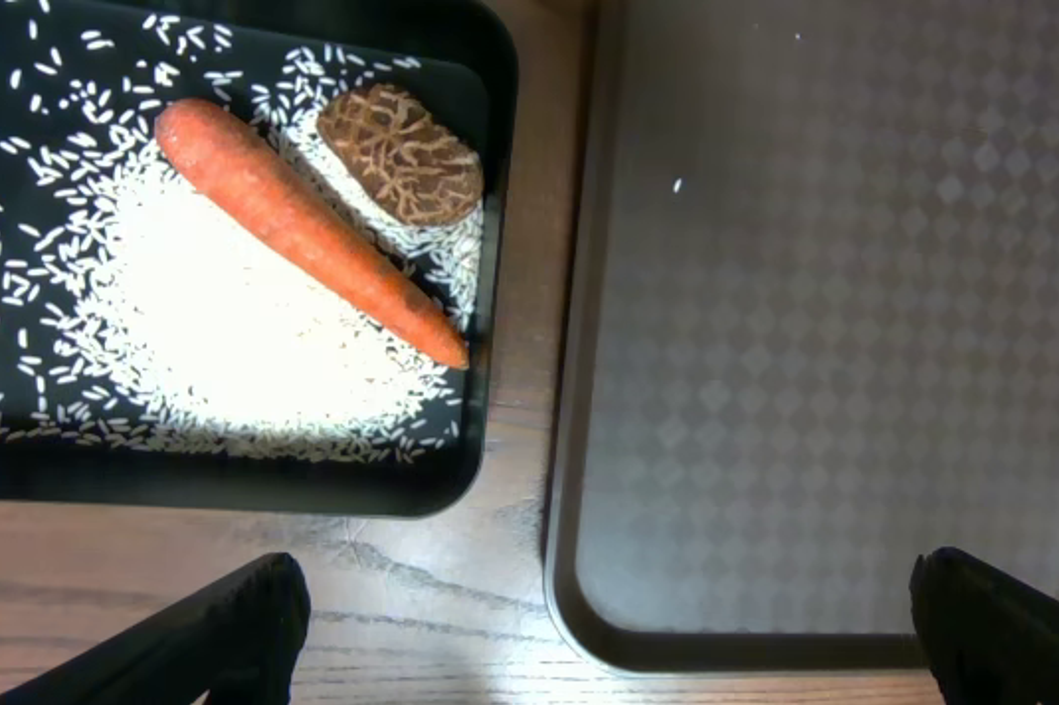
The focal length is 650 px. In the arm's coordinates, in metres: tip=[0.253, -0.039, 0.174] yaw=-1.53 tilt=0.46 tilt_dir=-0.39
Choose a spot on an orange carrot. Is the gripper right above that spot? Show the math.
Orange carrot: pixel (226, 161)
Spot straight below the gripper: (523, 417)
Error right in the picture ≈ -0.105 m
Error up in the picture ≈ 0.095 m
Picture right, in the arm's axes = (cos(yaw), sin(yaw)) = (cos(-1.53), sin(-1.53)) = (0.041, -0.999)
Picture up, in the arm's axes = (-sin(yaw), cos(yaw)) = (0.999, 0.041)
Move = error right * picture right + error up * picture up = -0.105 * (0.041, -0.999) + 0.095 * (0.999, 0.041) = (0.091, 0.109) m
Target = tip + move = (0.253, -0.039) + (0.091, 0.109) = (0.344, 0.070) m
Distance to move = sqrt(0.091^2 + 0.109^2) = 0.142 m
Lined up (within 0.02 m)? 0.142 >= 0.02, so no
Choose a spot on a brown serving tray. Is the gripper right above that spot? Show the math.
Brown serving tray: pixel (881, 240)
Spot straight below the gripper: (523, 417)
Error right in the picture ≈ 0.164 m
Error up in the picture ≈ 0.080 m
Picture right, in the arm's axes = (cos(yaw), sin(yaw)) = (cos(-1.53), sin(-1.53)) = (0.041, -0.999)
Picture up, in the arm's axes = (-sin(yaw), cos(yaw)) = (0.999, 0.041)
Move = error right * picture right + error up * picture up = 0.164 * (0.041, -0.999) + 0.080 * (0.999, 0.041) = (0.087, -0.161) m
Target = tip + move = (0.253, -0.039) + (0.087, -0.161) = (0.340, -0.200) m
Distance to move = sqrt(0.087^2 + (-0.161)^2) = 0.183 m
Lined up (within 0.02 m)? 0.183 >= 0.02, so no
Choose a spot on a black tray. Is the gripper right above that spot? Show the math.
Black tray: pixel (446, 32)
Spot straight below the gripper: (523, 417)
Error right in the picture ≈ -0.032 m
Error up in the picture ≈ 0.151 m
Picture right, in the arm's axes = (cos(yaw), sin(yaw)) = (cos(-1.53), sin(-1.53)) = (0.041, -0.999)
Picture up, in the arm's axes = (-sin(yaw), cos(yaw)) = (0.999, 0.041)
Move = error right * picture right + error up * picture up = -0.032 * (0.041, -0.999) + 0.151 * (0.999, 0.041) = (0.150, 0.038) m
Target = tip + move = (0.253, -0.039) + (0.150, 0.038) = (0.403, -0.001) m
Distance to move = sqrt(0.150^2 + 0.038^2) = 0.155 m
Lined up (within 0.02 m)? 0.155 >= 0.02, so no
